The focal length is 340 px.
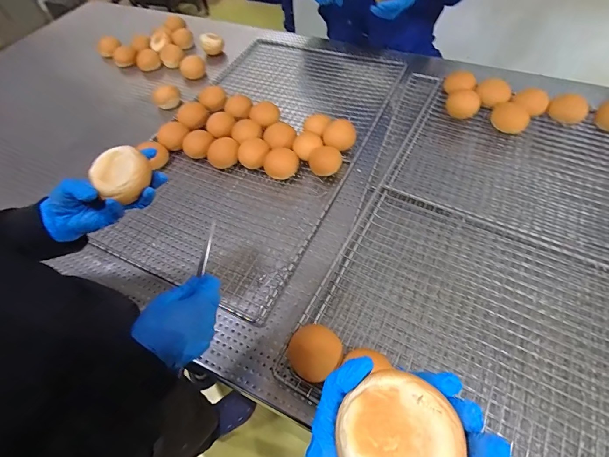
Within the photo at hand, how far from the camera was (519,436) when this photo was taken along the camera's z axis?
463 millimetres

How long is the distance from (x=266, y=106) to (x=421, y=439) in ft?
2.73

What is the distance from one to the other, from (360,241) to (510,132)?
0.47 meters

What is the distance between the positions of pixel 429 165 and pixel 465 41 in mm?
1133

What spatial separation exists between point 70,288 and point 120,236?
164 millimetres

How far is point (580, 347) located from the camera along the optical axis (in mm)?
519

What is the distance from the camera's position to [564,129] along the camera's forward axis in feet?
2.58

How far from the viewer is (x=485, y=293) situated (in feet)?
1.94

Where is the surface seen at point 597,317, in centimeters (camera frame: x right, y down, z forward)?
(48.0, 14.5, 55.0)

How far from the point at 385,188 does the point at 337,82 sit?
0.43 meters

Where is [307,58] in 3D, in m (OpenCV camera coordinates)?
(0.011, -0.544, 1.078)

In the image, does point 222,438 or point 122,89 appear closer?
point 122,89

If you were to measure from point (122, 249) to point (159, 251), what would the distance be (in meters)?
0.08

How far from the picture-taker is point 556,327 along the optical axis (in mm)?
546

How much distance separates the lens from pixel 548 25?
1388 millimetres

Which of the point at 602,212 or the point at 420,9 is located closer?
the point at 602,212

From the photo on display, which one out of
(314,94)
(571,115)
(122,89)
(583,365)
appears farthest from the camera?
(122,89)

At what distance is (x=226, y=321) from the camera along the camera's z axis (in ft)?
1.95

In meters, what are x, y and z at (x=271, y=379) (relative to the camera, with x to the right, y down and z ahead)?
(-0.053, 0.241, 0.537)

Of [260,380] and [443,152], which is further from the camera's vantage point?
[443,152]

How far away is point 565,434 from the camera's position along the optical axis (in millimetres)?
457

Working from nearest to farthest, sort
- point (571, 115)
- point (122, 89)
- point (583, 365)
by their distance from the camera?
point (583, 365), point (571, 115), point (122, 89)

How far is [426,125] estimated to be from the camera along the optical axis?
813 millimetres
